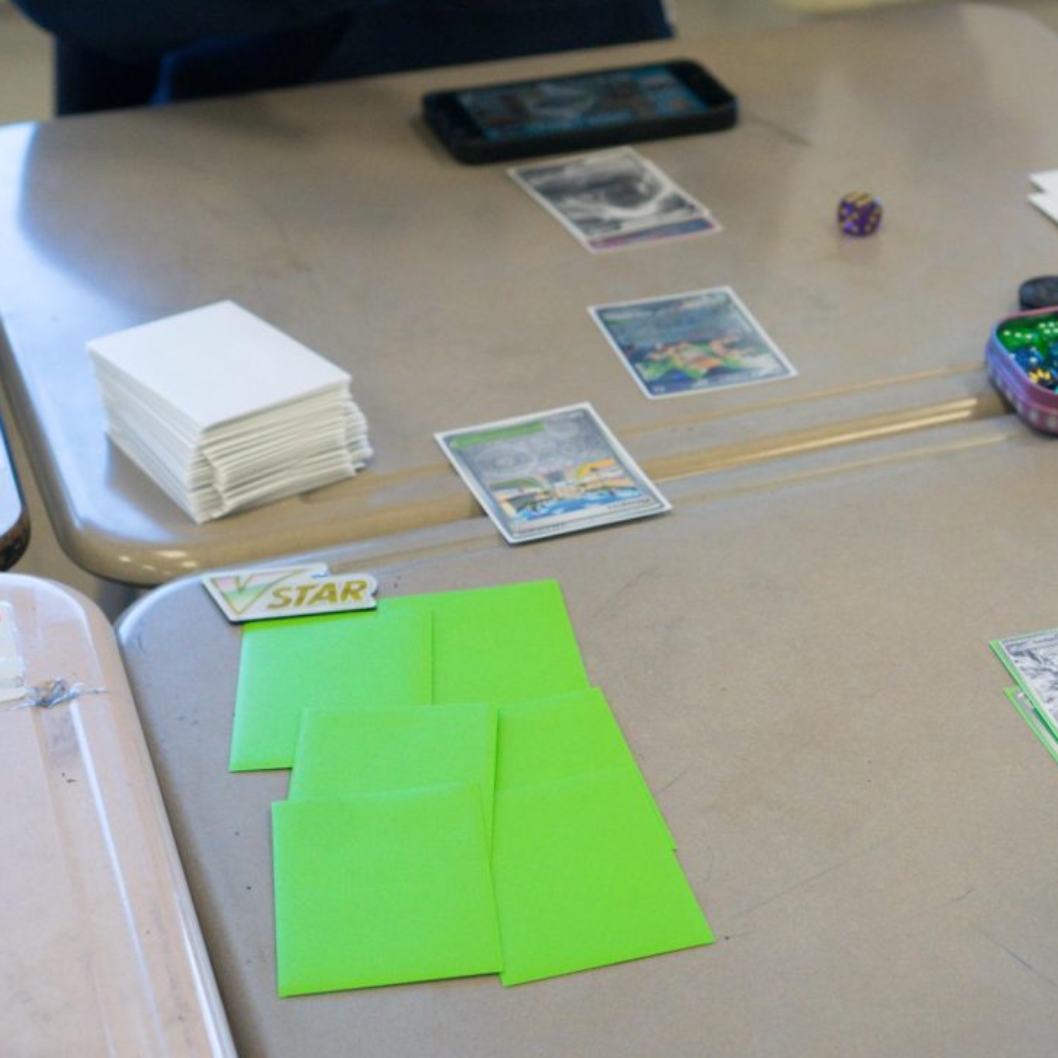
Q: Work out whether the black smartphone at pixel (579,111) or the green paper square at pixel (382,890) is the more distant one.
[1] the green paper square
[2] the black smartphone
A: 2
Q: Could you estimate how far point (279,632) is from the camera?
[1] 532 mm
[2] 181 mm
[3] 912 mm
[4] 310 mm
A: 3
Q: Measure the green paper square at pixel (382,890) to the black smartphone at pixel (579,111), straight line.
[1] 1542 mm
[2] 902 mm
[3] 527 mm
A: 3
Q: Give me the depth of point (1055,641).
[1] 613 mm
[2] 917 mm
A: 2
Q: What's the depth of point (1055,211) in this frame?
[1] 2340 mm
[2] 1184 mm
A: 2
